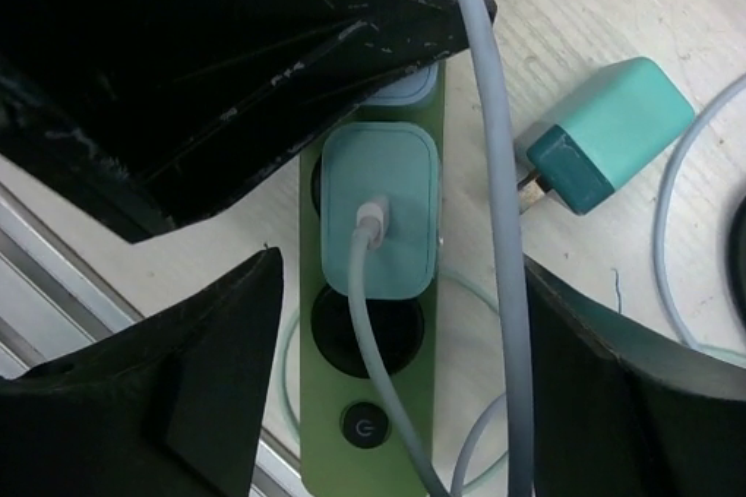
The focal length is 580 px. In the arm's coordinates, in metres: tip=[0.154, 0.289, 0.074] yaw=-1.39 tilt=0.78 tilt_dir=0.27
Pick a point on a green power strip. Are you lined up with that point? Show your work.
Green power strip: at (345, 474)
Going straight down, the gripper lands at: (389, 263)
Offset right in the picture ≈ -0.017 m
Offset up in the picture ≈ -0.074 m
Picture right, in the arm's axes = (cos(yaw), sin(yaw)) = (cos(-1.39), sin(-1.39)) = (0.180, -0.984)
Picture up, in the arm's axes = (-sin(yaw), cos(yaw)) = (0.984, 0.180)
Move = offset right × picture right + offset up × picture up = -0.017 × (0.180, -0.984) + (-0.074) × (0.984, 0.180) = (-0.076, 0.003) m
Target = tip + move = (0.154, 0.289) + (-0.076, 0.003) = (0.078, 0.292) m
Distance to move = √((-0.076)² + 0.003²) = 0.076 m
Lined up (within 0.02 m)? 0.076 ≥ 0.02, so no
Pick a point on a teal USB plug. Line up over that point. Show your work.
Teal USB plug: at (596, 141)
Going straight down, the gripper lands at: (389, 263)
Offset right in the picture ≈ 0.056 m
Offset up in the picture ≈ 0.033 m
Picture right, in the arm's axes = (cos(yaw), sin(yaw)) = (cos(-1.39), sin(-1.39)) = (0.180, -0.984)
Picture up, in the arm's axes = (-sin(yaw), cos(yaw)) = (0.984, 0.180)
Move = offset right × picture right + offset up × picture up = 0.056 × (0.180, -0.984) + 0.033 × (0.984, 0.180) = (0.043, -0.049) m
Target = tip + move = (0.154, 0.289) + (0.043, -0.049) = (0.197, 0.240) m
Distance to move = √(0.043² + (-0.049)²) = 0.065 m
Lined up already (within 0.02 m)? 0.065 ≥ 0.02, so no
